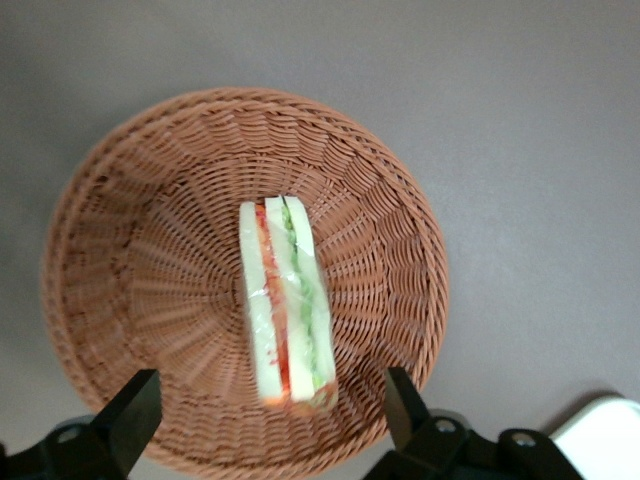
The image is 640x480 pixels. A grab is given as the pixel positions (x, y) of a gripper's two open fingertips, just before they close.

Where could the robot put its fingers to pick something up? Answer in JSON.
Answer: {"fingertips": [[236, 313], [342, 294]]}

